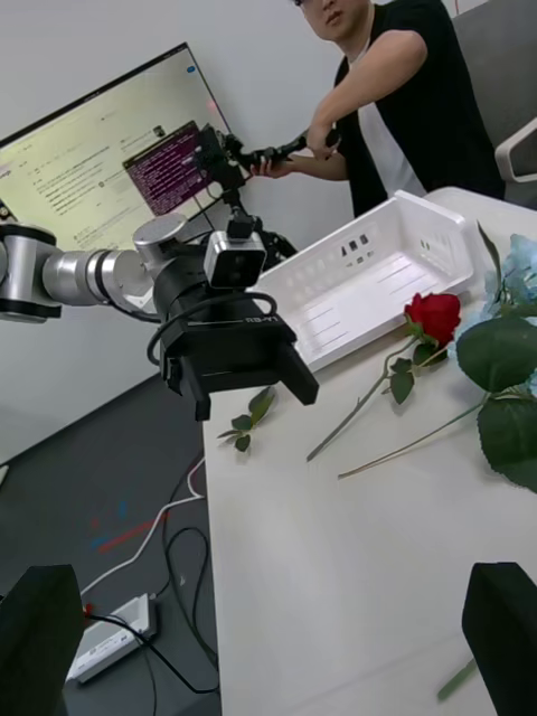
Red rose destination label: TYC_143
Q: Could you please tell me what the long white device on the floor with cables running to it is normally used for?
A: Supplying power to several plugs
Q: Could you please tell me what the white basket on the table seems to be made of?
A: It seems to be made of plastic.
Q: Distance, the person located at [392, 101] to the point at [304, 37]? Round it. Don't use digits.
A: four feet
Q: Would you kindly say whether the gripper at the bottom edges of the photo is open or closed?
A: It is open
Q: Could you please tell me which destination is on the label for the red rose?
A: TYC_143
